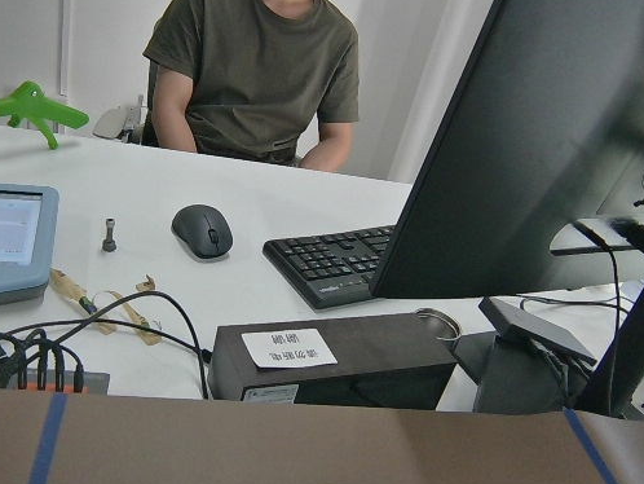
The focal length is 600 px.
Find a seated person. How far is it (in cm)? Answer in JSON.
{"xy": [256, 53], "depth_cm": 137.5}
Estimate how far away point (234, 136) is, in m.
1.38
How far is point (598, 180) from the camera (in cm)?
53.4
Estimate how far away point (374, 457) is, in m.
0.42
